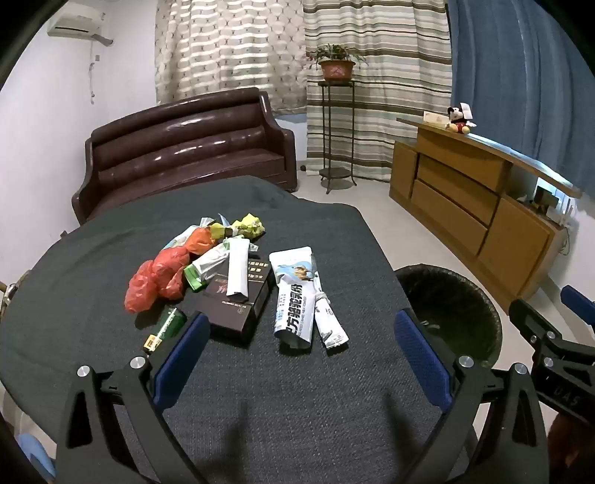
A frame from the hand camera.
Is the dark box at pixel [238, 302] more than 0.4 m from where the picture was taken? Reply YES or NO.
NO
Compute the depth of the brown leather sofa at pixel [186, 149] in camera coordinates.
1.649 m
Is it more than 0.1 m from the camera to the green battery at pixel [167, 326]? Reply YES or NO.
YES
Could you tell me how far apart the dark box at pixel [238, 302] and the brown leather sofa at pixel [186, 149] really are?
1.967 m
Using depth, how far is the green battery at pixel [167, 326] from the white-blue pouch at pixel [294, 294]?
0.114 m
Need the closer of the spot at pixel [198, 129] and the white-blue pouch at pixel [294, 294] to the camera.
The white-blue pouch at pixel [294, 294]
